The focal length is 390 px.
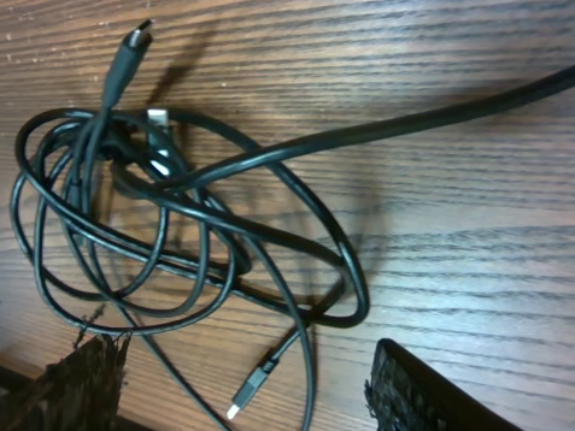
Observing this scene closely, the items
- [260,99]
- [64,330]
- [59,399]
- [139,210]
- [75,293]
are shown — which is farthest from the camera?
[64,330]

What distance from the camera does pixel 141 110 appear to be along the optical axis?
17.6 centimetres

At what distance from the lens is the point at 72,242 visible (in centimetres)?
20.9

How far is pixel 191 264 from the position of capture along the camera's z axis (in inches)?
7.77

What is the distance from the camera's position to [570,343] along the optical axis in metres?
0.150

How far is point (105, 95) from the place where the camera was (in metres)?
0.138

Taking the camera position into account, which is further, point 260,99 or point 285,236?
point 260,99

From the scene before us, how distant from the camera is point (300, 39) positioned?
14.0 cm

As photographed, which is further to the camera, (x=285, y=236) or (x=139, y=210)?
(x=139, y=210)

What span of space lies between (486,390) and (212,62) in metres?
0.177

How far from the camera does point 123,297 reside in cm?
21.7

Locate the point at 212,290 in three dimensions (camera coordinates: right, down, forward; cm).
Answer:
(-4.0, 4.0, 20.8)

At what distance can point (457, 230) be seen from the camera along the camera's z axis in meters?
0.148

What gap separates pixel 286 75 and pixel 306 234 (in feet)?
0.218

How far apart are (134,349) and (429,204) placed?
216 millimetres

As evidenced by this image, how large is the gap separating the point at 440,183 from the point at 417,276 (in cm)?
4.0

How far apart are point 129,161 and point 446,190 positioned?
13.2 centimetres

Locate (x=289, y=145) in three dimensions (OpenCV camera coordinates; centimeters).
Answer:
(0.0, -2.1, 11.8)

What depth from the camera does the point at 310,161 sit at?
0.517ft

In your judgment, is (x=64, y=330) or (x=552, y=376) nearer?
(x=552, y=376)

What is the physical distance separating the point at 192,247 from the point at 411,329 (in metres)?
0.111

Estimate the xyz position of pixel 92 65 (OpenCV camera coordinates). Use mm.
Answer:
(-93, -71, 177)

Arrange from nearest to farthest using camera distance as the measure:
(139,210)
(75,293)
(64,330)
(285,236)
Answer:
1. (285,236)
2. (139,210)
3. (75,293)
4. (64,330)
